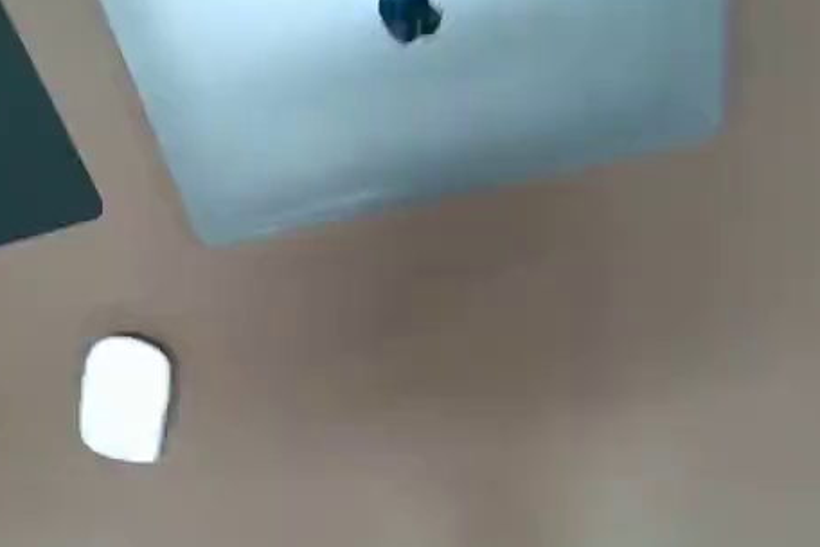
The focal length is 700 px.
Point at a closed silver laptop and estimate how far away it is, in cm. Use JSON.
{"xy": [410, 67], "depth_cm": 36.3}
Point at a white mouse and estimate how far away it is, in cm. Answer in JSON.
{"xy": [126, 396], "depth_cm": 48.8}
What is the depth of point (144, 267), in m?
0.448
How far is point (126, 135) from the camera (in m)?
0.403
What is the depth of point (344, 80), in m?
0.368
